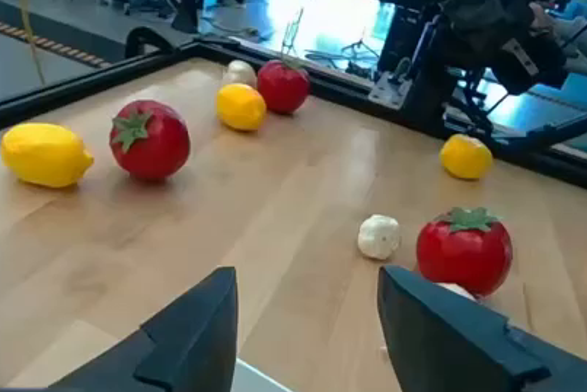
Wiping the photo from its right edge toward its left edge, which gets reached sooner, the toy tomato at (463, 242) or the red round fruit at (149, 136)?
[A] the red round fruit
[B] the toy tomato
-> B
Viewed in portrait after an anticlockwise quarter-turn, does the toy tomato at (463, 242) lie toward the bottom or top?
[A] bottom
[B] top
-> B
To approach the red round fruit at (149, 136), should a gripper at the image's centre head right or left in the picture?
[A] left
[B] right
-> A
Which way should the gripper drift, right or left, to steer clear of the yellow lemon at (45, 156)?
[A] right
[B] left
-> A
